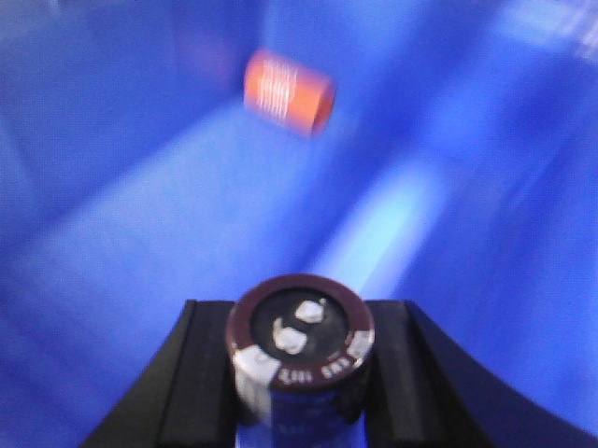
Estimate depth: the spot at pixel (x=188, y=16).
~14.5 inches

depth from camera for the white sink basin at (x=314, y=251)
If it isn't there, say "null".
null

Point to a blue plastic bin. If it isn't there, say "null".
(x=141, y=215)

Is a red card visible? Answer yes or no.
No

